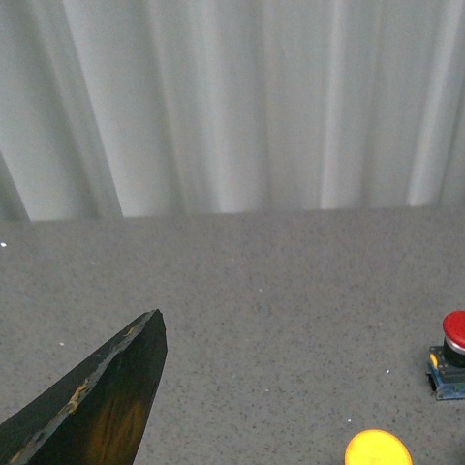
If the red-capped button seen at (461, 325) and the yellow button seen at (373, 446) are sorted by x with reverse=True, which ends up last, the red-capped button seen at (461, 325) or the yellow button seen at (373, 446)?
The yellow button.
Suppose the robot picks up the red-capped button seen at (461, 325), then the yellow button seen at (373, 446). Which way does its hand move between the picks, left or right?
Left.
